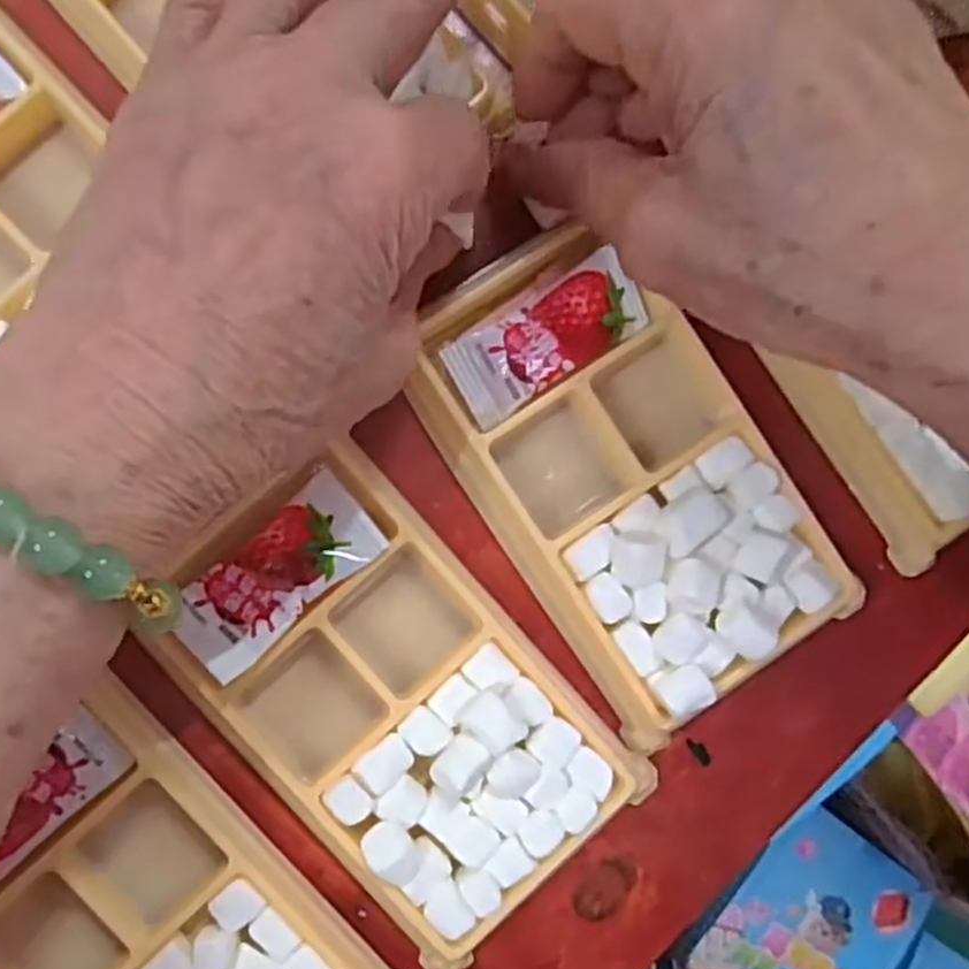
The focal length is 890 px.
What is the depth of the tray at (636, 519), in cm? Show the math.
Edge pixels: (486, 266), (756, 673)
Physical size ~ 13.2 cm
Apparent size = sqrt((756 - 486)**2 + (673 - 266)**2) = 488 px
Depth = focal length * physical size / apparent size = 890 * 13.2 / 488 = 24.1 cm
